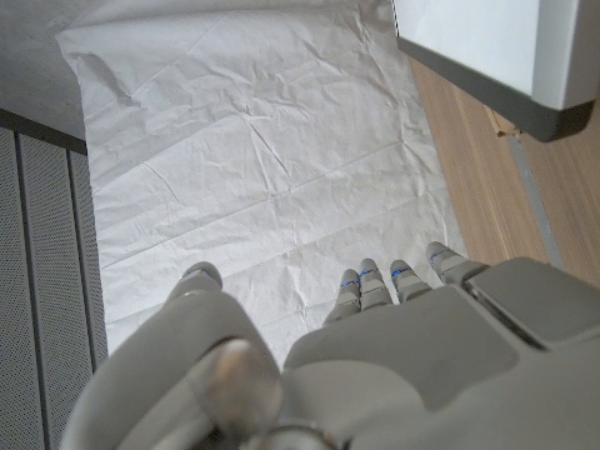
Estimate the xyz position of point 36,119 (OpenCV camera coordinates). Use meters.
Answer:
(-1.163, -0.429, 1.393)

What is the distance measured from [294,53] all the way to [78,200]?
4.472ft

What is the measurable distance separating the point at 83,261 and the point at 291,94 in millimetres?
1324

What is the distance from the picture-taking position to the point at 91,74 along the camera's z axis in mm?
832

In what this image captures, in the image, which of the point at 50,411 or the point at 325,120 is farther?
the point at 50,411

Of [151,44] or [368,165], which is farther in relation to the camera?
[151,44]

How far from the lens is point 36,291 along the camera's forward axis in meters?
1.192

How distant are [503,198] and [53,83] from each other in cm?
160.1

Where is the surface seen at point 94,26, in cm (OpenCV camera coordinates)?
(-54.6, -48.8, 83.4)

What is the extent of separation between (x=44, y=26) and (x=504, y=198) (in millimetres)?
1411

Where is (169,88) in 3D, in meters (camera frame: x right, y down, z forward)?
(-0.321, -0.313, 0.748)

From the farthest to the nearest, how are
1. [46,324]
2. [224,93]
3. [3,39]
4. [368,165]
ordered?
[46,324], [3,39], [224,93], [368,165]

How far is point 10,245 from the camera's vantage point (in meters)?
1.162

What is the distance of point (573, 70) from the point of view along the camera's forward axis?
0.077m

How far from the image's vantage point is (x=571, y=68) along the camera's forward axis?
7.7 cm

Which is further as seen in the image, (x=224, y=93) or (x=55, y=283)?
(x=55, y=283)

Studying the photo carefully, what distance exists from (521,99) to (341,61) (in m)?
0.555

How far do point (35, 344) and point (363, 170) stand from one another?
1362mm

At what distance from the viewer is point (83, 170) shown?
1532mm

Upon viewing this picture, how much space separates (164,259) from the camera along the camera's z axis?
0.684m

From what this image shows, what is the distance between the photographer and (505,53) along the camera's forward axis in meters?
0.107

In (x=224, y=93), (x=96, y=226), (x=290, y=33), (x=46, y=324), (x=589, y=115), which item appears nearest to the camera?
(x=589, y=115)

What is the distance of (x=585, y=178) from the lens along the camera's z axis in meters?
0.173
